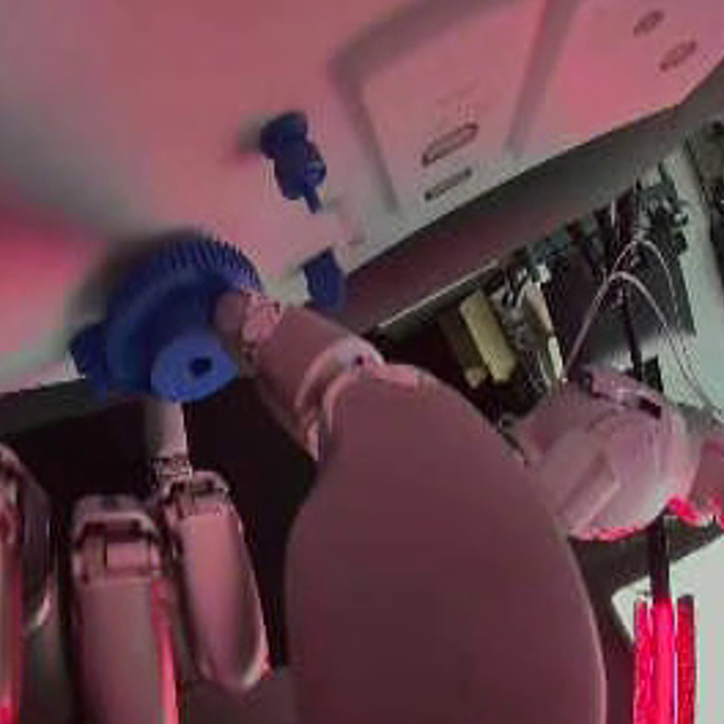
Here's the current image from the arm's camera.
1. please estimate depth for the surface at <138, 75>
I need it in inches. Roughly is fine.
2in
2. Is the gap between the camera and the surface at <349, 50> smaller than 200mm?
Yep
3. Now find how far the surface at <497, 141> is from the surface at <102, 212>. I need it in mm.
166mm
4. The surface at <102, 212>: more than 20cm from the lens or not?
Nope
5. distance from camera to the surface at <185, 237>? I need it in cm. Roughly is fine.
12cm
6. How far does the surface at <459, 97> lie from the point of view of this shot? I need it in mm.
122mm
